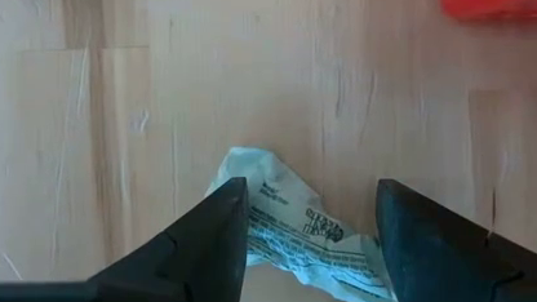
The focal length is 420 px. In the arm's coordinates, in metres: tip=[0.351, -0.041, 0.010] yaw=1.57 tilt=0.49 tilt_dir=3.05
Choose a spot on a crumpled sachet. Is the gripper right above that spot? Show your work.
Crumpled sachet: at (298, 235)
Spot straight below the gripper: (314, 197)
Offset right in the picture ≈ -0.004 m
Offset up in the picture ≈ -0.009 m
Picture right, in the arm's axes = (cos(yaw), sin(yaw)) = (cos(1.57), sin(1.57)) = (0.001, 1.000)
Picture up, in the arm's axes = (-sin(yaw), cos(yaw)) = (-1.000, 0.001)
Move = offset right · picture right + offset up · picture up = -0.004 · (0.001, 1.000) + (-0.009) · (-1.000, 0.001) = (0.009, -0.004) m
Target = tip + move = (0.351, -0.041) + (0.009, -0.004) = (0.360, -0.045) m
Length of the move = √(0.009² + (-0.004)²) = 0.010 m
Lined up (within 0.02 m)? 0.010 < 0.02, so yes
